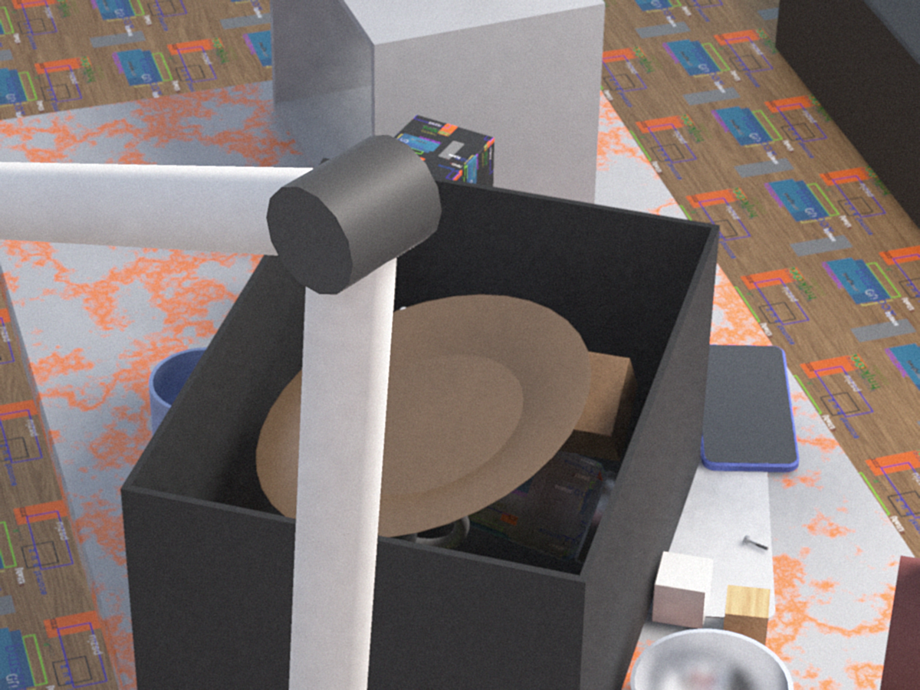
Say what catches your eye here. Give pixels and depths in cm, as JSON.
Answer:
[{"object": "phone", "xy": [748, 411], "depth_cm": 207.0}]

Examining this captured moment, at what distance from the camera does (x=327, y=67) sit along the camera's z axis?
95.62 inches

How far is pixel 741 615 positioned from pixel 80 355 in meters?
0.605

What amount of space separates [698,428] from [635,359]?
7.1cm

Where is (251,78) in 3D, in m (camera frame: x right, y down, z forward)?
(-0.296, -0.378, 3.753)

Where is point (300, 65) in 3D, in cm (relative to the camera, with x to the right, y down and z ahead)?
(-14.6, -25.5, 241.6)

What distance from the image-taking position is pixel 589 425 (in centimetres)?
180.1

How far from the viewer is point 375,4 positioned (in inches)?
84.49

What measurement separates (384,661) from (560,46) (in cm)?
66.7

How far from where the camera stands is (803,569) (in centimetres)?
193.7

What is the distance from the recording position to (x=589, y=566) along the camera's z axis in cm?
160.3

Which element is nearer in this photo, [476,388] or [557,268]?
[476,388]

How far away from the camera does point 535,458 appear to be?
171.4 cm

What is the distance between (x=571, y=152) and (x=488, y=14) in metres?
0.157

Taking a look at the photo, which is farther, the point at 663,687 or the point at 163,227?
the point at 663,687

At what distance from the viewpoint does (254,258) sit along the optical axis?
224.5cm

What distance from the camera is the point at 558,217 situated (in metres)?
1.930
